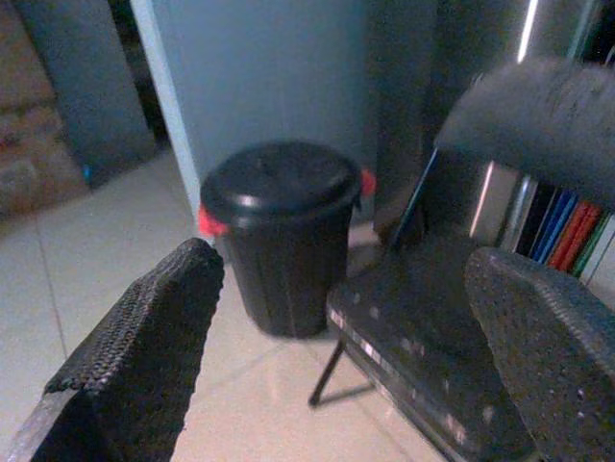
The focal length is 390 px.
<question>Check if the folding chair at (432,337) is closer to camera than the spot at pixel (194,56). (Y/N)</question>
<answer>Y</answer>
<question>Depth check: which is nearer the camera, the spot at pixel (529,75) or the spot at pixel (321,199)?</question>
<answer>The spot at pixel (529,75)</answer>
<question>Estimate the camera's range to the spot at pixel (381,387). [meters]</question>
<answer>0.620 m</answer>
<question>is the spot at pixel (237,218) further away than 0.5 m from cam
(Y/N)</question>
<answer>Y</answer>
